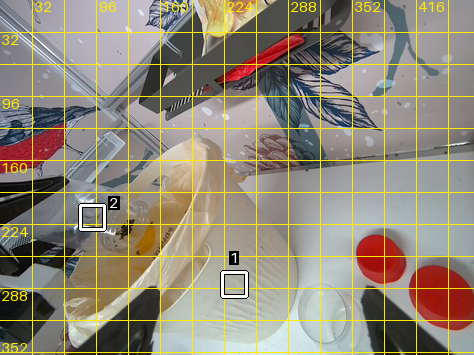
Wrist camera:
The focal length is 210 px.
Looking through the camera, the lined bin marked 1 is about 10.8 in away.
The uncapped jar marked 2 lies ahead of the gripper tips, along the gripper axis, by 4.9 in.
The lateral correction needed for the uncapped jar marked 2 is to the left.
